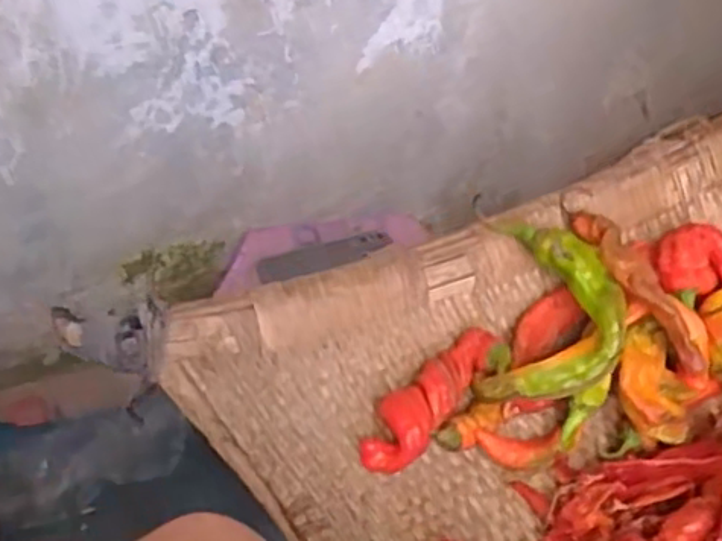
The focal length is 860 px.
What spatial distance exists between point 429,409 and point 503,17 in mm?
633

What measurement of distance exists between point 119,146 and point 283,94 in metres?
0.180

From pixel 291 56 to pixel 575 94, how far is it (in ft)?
1.453

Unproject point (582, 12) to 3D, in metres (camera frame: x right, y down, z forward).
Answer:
(0.271, -0.315, 1.056)

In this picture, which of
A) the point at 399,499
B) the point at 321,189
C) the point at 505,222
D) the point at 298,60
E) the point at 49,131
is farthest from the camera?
the point at 321,189

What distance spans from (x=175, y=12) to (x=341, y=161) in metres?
0.281

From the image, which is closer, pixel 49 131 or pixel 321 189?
pixel 49 131

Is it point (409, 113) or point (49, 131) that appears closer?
point (49, 131)

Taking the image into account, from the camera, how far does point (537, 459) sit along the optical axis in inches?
20.51

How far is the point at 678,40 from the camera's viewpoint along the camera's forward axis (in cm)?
118.2

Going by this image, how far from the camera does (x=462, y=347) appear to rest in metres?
0.544

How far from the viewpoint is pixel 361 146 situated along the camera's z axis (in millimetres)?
1003

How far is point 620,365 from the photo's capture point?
1.698ft

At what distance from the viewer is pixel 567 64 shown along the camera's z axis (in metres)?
1.101

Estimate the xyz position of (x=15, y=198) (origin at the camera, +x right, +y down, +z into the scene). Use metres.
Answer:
(-0.321, -0.067, 0.795)

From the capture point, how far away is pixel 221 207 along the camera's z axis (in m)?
0.940

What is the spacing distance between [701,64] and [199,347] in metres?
0.986

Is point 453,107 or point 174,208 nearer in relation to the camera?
point 174,208

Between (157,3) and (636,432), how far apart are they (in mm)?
546

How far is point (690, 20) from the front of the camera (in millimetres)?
1167

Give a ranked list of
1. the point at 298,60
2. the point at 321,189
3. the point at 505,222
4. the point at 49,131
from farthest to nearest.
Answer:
the point at 321,189, the point at 298,60, the point at 49,131, the point at 505,222

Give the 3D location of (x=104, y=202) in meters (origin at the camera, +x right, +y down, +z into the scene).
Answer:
(-0.258, -0.068, 0.859)

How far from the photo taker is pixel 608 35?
1.106m
